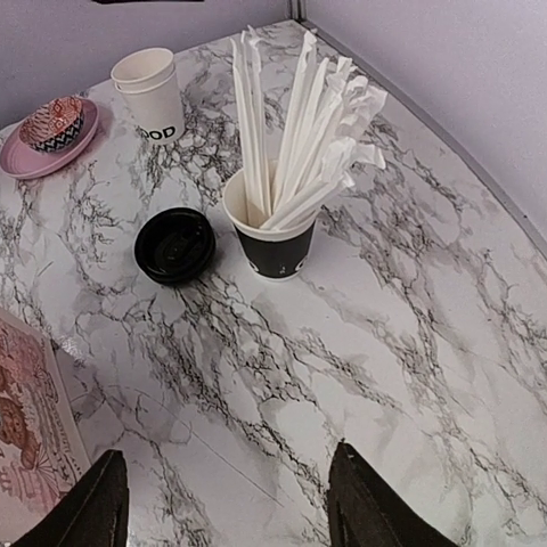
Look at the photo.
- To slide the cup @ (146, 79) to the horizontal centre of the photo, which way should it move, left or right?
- right
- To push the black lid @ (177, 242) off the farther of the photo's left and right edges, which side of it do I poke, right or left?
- left
